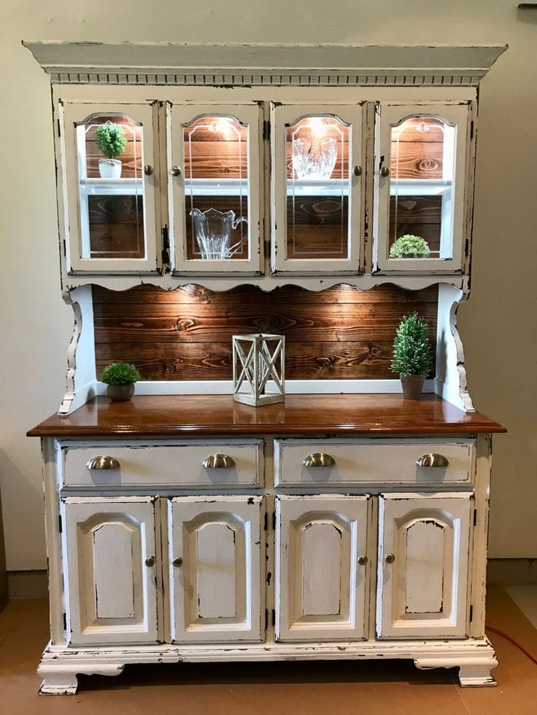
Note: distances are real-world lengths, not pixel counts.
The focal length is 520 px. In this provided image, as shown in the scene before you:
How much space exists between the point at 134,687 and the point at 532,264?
2245 mm

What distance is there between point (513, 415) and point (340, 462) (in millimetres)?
1035

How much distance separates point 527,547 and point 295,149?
200 centimetres

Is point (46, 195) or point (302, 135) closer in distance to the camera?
point (302, 135)

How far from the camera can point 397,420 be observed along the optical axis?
1.72 m

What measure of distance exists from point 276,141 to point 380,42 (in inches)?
29.5

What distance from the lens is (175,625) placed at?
1.74 metres

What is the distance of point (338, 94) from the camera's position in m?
1.78

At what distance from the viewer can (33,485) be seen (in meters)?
2.29

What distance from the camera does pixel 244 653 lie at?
1743 millimetres

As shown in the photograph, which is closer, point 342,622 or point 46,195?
point 342,622

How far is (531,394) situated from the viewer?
230 centimetres

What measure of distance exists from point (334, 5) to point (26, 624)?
2.78 m

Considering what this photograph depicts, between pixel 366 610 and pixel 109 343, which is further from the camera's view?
pixel 109 343

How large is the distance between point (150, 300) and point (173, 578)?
3.51 ft

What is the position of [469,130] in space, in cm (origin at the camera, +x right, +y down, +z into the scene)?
(69, -78, 179)

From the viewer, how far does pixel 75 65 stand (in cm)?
172

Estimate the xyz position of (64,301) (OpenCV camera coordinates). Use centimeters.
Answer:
(-78, -21, 199)

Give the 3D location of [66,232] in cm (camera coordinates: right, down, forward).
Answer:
(-70, -43, 180)

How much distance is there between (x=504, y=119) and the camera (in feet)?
7.09

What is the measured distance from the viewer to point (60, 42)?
1.67 metres
